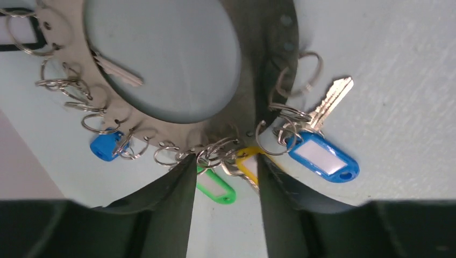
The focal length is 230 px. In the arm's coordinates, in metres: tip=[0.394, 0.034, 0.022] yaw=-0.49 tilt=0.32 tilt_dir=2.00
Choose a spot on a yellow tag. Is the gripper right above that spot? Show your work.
Yellow tag: pixel (249, 164)
Spot straight below the gripper: (227, 157)
Gap right in the picture ≈ 0.014 m
Gap up in the picture ≈ -0.005 m
Picture right, in the arm's axes = (cos(yaw), sin(yaw)) = (cos(-0.49), sin(-0.49)) = (0.882, -0.471)
Picture up, in the arm's axes = (-sin(yaw), cos(yaw)) = (0.471, 0.882)
Move = gap right × picture right + gap up × picture up = 0.014 × (0.882, -0.471) + (-0.005) × (0.471, 0.882) = (0.010, -0.011) m
Target = tip + move = (0.394, 0.034) + (0.010, -0.011) = (0.404, 0.023) m
Distance to move = √(0.010² + (-0.011)²) = 0.015 m
Lined up (within 0.02 m)? 0.015 < 0.02, so yes
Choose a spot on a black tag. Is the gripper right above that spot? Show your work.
Black tag: pixel (13, 47)
Spot straight below the gripper: (227, 157)
Gap right in the picture ≈ -0.143 m
Gap up in the picture ≈ 0.058 m
Picture right, in the arm's axes = (cos(yaw), sin(yaw)) = (cos(-0.49), sin(-0.49)) = (0.882, -0.471)
Picture up, in the arm's axes = (-sin(yaw), cos(yaw)) = (0.471, 0.882)
Move = gap right × picture right + gap up × picture up = -0.143 × (0.882, -0.471) + 0.058 × (0.471, 0.882) = (-0.099, 0.119) m
Target = tip + move = (0.394, 0.034) + (-0.099, 0.119) = (0.295, 0.153) m
Distance to move = √((-0.099)² + 0.119²) = 0.155 m
Lined up (within 0.02 m)? 0.155 ≥ 0.02, so no
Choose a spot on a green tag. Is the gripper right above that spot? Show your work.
Green tag: pixel (218, 189)
Spot straight below the gripper: (227, 157)
Gap right in the picture ≈ -0.010 m
Gap up in the picture ≈ -0.045 m
Picture right, in the arm's axes = (cos(yaw), sin(yaw)) = (cos(-0.49), sin(-0.49)) = (0.882, -0.471)
Picture up, in the arm's axes = (-sin(yaw), cos(yaw)) = (0.471, 0.882)
Move = gap right × picture right + gap up × picture up = -0.010 × (0.882, -0.471) + (-0.045) × (0.471, 0.882) = (-0.030, -0.035) m
Target = tip + move = (0.394, 0.034) + (-0.030, -0.035) = (0.364, -0.001) m
Distance to move = √((-0.030)² + (-0.035)²) = 0.046 m
Lined up (within 0.02 m)? 0.046 ≥ 0.02, so no
